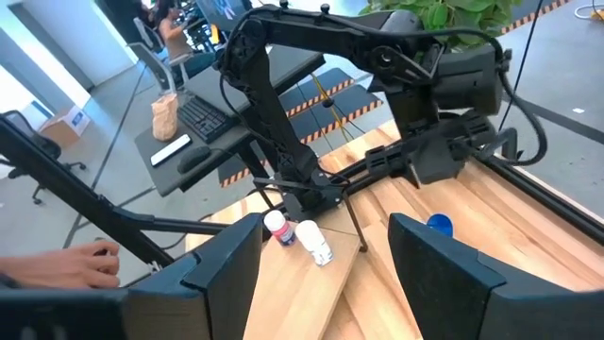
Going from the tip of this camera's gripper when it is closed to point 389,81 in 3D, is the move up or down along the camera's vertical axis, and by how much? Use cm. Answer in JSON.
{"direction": "up", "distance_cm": 13.0}

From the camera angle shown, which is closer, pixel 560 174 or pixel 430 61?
pixel 430 61

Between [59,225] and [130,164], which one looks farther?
[130,164]

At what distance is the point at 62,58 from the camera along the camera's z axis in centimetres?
509.2

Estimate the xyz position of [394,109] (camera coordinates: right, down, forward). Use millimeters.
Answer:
(123, -82, 401)

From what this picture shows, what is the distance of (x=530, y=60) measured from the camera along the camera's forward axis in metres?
2.245

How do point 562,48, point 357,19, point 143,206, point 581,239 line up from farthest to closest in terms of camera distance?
point 143,206, point 562,48, point 581,239, point 357,19

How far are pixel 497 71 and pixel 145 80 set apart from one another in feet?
19.570

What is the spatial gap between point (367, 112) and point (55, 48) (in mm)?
5463

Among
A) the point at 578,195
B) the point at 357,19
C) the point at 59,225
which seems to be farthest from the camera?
the point at 59,225

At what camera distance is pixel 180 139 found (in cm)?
113.0

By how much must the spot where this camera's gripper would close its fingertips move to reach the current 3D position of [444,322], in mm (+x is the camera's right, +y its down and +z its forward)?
(25, 18, -35)

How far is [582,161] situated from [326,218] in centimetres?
159.8

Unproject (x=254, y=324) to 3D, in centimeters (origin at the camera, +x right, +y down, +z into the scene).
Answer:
(-8.1, 26.9, 53.8)

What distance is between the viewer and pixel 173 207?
8.425 ft

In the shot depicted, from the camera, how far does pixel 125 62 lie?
218.33 inches

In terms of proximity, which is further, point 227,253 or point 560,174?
point 560,174

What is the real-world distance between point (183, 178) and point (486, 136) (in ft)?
2.713

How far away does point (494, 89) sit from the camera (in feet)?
1.081

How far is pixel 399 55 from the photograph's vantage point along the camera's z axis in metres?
0.343

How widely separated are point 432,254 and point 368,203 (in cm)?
63.1

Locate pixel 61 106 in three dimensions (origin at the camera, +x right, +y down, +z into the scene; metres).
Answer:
(-3.883, -1.068, 4.944)

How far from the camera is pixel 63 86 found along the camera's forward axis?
4924mm

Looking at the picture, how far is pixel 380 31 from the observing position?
0.345 metres

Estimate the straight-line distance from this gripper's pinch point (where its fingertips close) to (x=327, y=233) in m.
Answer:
0.563

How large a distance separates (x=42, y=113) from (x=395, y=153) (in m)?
5.884

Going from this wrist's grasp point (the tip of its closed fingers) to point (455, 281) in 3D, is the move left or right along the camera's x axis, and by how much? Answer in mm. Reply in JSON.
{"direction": "right", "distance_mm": 25}
